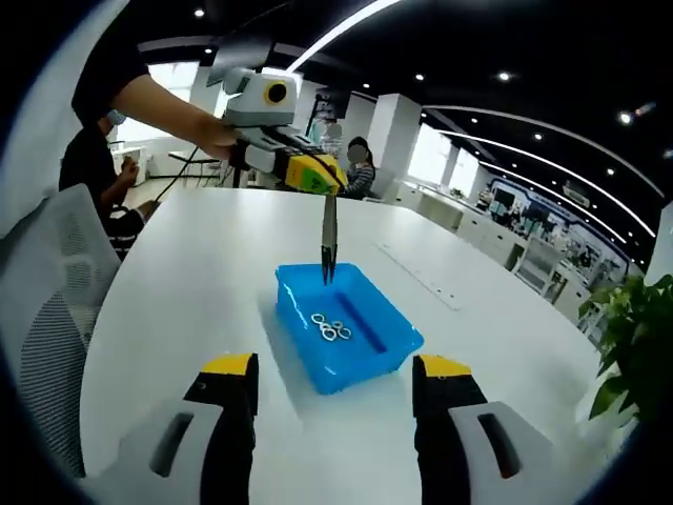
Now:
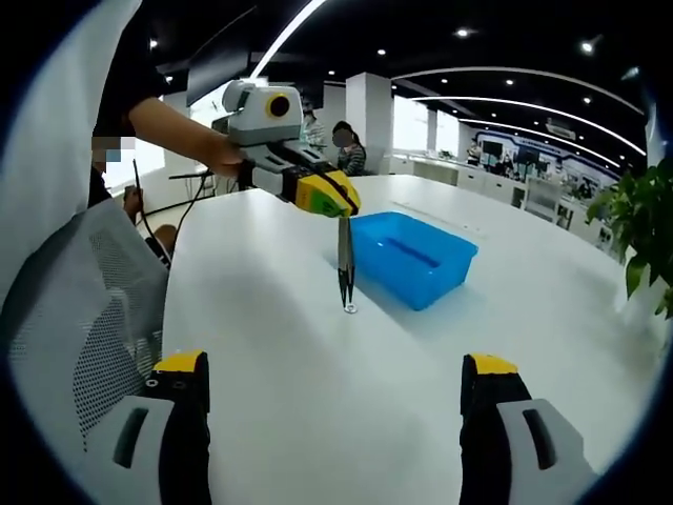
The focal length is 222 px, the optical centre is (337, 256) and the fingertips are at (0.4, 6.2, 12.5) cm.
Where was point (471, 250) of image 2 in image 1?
[416, 342]
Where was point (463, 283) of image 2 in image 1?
[394, 371]
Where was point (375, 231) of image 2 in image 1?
[317, 287]
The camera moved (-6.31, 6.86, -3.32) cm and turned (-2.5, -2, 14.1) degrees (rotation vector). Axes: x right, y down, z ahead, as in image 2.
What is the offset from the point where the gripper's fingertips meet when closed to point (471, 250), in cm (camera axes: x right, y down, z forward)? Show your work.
In image 1: (416, 342)
Lens distortion: too large to triangulate
Depth by eye ≈ 24.6 cm
Right of the camera ≈ 17.1 cm
Down from the camera ≈ -0.7 cm
Offset = (right, down, depth) − fingertips = (17.1, -0.7, 24.6) − (0.4, 6.2, 12.5) = (16.7, -6.9, 12.1) cm
Between the fingers? no
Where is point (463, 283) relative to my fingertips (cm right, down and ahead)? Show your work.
In image 1: (394, 371)
Lens distortion: too large to triangulate
Depth by eye ≈ 26.9 cm
Right of the camera ≈ 17.3 cm
Down from the camera ≈ 3.7 cm
Offset = (right, down, depth) − fingertips = (17.3, 3.7, 26.9) − (0.4, 6.2, 12.5) = (16.9, -2.5, 14.4) cm
Between the fingers? no
